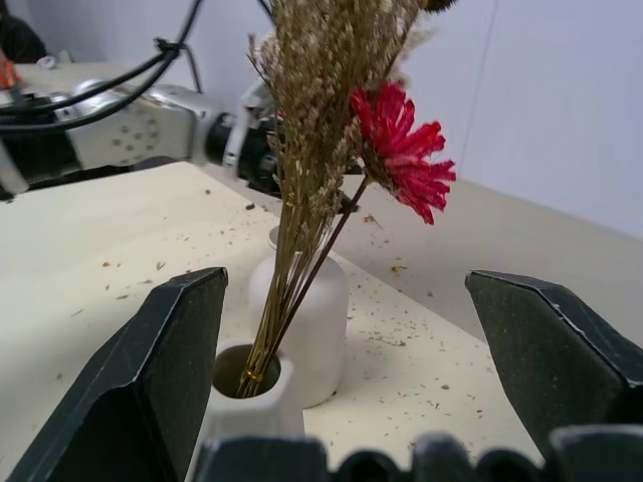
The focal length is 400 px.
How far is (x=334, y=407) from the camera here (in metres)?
0.31

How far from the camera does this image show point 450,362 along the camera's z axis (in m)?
0.36

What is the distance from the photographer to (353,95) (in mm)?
134

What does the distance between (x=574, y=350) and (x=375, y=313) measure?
0.35 meters

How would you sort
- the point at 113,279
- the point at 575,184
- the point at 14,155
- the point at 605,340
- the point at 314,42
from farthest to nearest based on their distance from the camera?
the point at 575,184, the point at 113,279, the point at 14,155, the point at 314,42, the point at 605,340

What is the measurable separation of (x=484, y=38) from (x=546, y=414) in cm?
76.6

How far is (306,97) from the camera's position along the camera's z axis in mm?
135

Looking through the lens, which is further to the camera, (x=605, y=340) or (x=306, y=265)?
(x=306, y=265)

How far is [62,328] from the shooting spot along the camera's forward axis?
14.93 inches

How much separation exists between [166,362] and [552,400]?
2.69 inches

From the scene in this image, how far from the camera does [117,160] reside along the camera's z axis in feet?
1.07

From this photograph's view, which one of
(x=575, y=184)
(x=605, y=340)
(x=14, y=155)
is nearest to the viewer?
(x=605, y=340)

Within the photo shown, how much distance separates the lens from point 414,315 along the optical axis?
0.42 m

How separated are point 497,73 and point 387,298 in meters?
0.50

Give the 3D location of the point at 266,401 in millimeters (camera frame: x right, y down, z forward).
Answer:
(-20, 63, 155)

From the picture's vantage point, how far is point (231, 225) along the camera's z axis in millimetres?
581

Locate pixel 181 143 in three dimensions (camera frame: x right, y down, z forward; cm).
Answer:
(-12.3, -8.8, 35.6)

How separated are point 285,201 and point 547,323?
10.2cm

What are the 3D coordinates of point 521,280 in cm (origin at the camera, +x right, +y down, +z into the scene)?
(4.4, 0.9, 8.5)

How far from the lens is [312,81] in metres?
0.13

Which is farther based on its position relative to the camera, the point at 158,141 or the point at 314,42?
the point at 158,141

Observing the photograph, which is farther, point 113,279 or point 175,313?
point 113,279

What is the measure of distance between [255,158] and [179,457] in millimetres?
294
